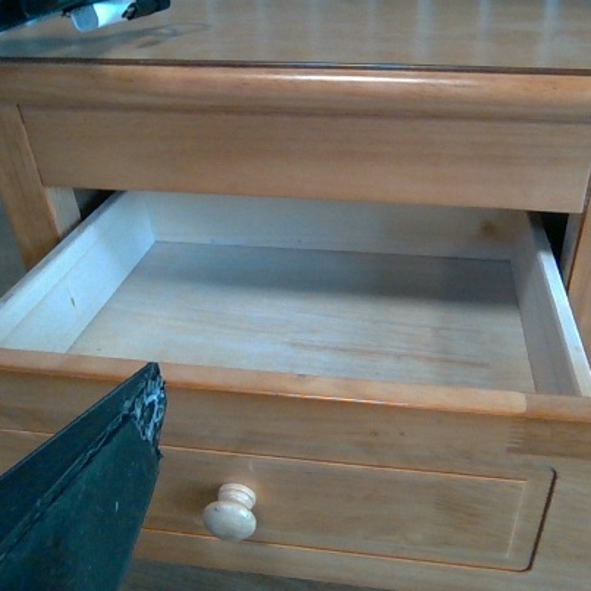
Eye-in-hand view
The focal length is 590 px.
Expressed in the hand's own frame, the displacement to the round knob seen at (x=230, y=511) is 6.0 centimetres left, 16.7 centimetres down and 9.3 centimetres forward.
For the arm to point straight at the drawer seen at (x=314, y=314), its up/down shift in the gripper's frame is 20.8 centimetres down.
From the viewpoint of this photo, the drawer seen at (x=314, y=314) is 46.1 centimetres away.
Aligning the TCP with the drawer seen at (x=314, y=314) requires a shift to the left.
